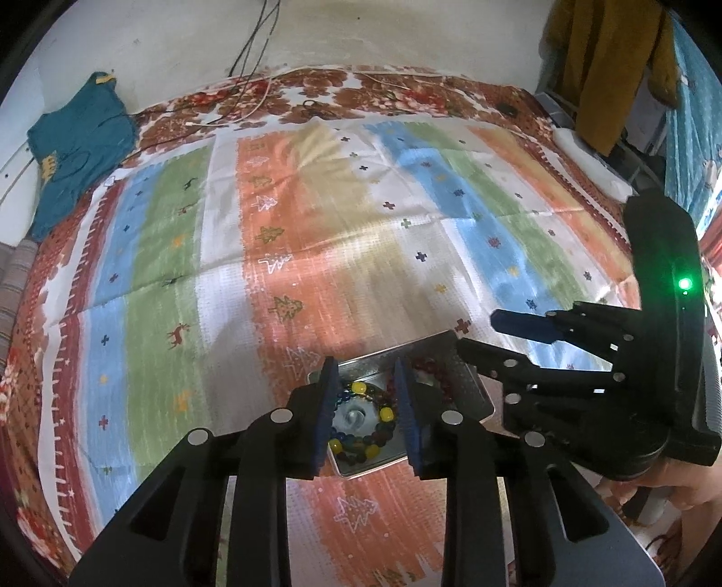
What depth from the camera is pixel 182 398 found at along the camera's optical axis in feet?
0.76

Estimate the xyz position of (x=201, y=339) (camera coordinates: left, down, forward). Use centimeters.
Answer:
(18.4, 4.7, 27.0)

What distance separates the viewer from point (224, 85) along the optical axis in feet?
2.05

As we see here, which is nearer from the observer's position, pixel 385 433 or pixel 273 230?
pixel 385 433

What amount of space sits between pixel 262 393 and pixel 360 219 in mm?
268

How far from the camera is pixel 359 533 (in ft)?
0.59

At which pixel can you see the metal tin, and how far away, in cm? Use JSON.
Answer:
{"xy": [465, 379], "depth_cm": 23.6}

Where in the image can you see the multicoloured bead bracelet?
(361, 422)

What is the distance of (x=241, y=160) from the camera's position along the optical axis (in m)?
0.46

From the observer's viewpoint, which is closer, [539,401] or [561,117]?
[539,401]

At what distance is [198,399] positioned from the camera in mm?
233

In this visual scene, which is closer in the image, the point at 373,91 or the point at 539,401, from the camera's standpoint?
the point at 539,401

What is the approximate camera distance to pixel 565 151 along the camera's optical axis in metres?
0.75

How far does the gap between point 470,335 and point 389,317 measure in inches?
3.91

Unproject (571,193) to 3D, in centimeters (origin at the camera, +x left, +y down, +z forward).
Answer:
(-58.9, -29.8, 59.3)

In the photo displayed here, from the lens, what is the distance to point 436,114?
0.71 m

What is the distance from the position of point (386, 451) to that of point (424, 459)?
0.20 m

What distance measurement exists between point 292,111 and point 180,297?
0.60m

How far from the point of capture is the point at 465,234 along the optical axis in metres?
0.41
